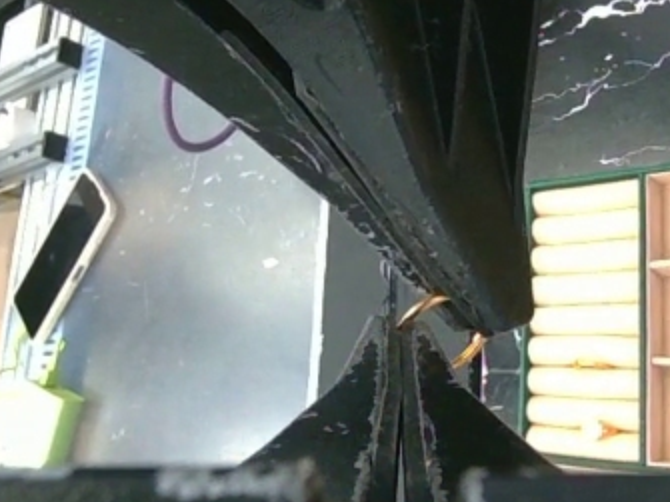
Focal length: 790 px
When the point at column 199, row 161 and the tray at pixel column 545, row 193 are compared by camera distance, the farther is the point at column 199, row 161.
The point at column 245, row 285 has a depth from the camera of 60.5 centimetres.
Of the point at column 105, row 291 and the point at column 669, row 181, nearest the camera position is the point at column 669, row 181.
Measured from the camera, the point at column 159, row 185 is 71.3 centimetres away.
